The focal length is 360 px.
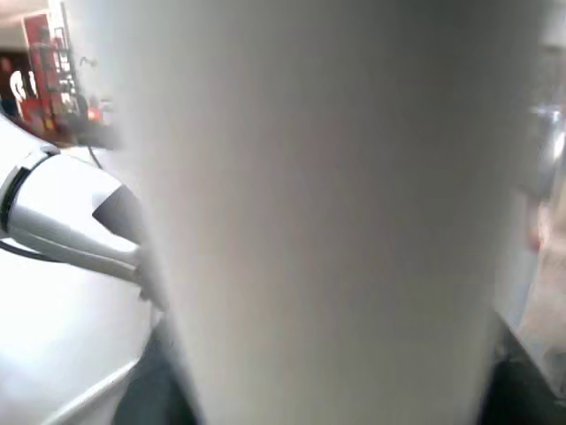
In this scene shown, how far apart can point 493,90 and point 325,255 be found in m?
0.03

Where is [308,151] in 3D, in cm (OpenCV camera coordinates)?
(0.3, -0.8, 5.0)

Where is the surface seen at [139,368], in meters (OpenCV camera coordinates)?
(-0.028, 0.031, 0.069)

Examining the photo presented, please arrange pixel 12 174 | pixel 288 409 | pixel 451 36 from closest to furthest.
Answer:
pixel 451 36
pixel 288 409
pixel 12 174

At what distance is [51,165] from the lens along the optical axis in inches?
9.79

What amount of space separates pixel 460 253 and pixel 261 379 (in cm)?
4.1

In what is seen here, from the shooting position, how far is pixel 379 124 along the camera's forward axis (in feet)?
0.16

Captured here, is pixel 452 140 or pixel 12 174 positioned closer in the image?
pixel 452 140

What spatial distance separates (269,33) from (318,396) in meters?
0.06

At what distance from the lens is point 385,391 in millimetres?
65

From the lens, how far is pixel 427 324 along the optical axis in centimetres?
5.8

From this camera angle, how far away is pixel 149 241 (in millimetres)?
62

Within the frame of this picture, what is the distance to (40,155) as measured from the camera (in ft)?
0.82

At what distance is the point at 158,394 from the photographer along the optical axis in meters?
0.06

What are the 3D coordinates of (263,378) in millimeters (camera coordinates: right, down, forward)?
(-4, 31, 65)

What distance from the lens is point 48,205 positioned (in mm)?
238

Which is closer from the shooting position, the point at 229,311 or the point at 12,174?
the point at 229,311

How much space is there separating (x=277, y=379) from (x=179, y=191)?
3.8 centimetres

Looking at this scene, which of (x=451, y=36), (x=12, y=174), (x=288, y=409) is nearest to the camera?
(x=451, y=36)

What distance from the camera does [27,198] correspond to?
0.24 m
